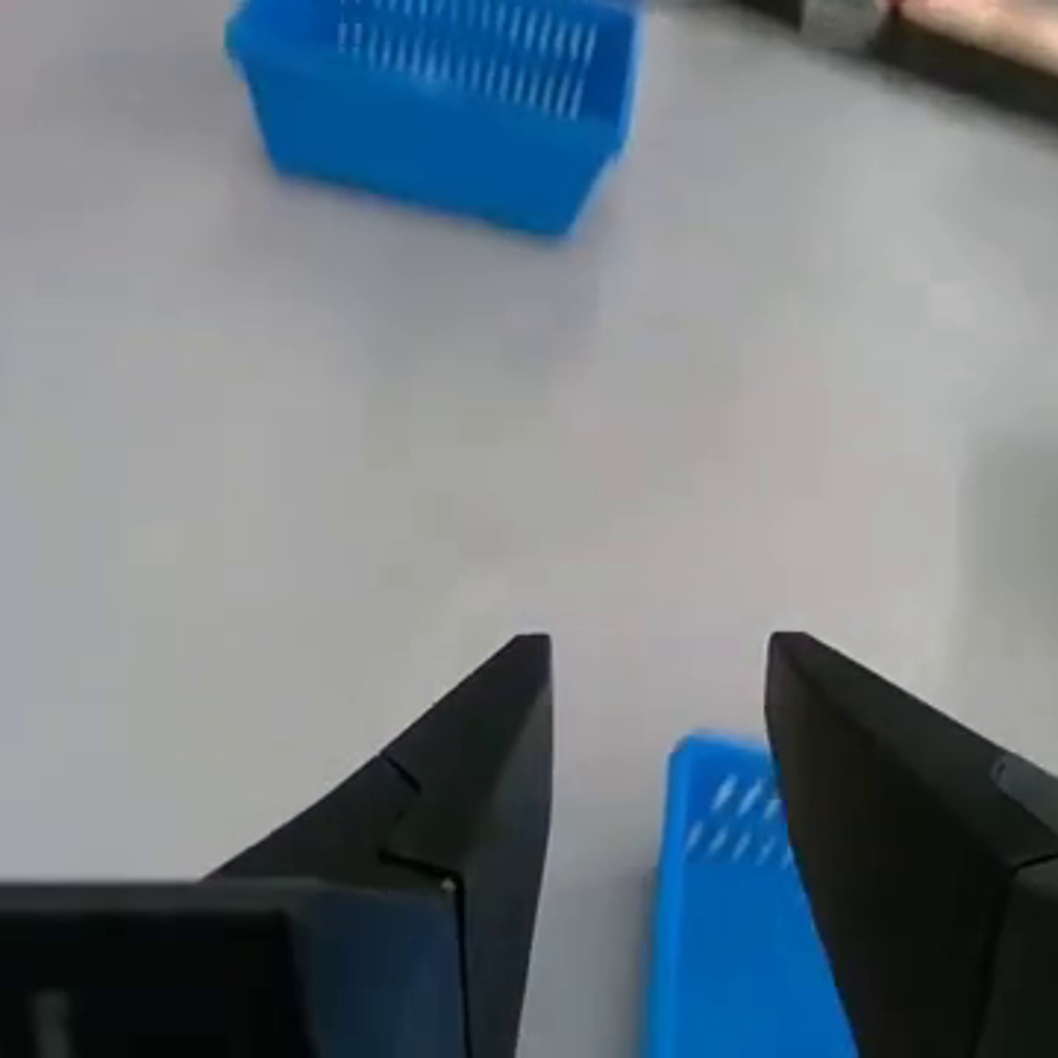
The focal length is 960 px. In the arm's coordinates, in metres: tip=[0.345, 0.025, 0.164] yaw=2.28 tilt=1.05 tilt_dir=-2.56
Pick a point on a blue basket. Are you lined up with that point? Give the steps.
Blue basket: at (445, 104)
Where the gripper would land if lowered vertically: (486, 1018)
Offset right in the picture ≈ -0.049 m
Offset up in the picture ≈ 0.298 m
Picture right, in the arm's axes = (cos(yaw), sin(yaw)) = (cos(2.28), sin(2.28)) = (-0.651, 0.759)
Picture up, in the arm's axes = (-sin(yaw), cos(yaw)) = (-0.759, -0.651)
Move = offset right × picture right + offset up × picture up = -0.049 × (-0.651, 0.759) + 0.298 × (-0.759, -0.651) = (-0.194, -0.231) m
Goal = tip + move = (0.345, 0.025) + (-0.194, -0.231) = (0.151, -0.206) m
Length of the move = √((-0.194)² + (-0.231)²) = 0.302 m
Lined up (within 0.02 m)? 0.302 ≥ 0.02, so no
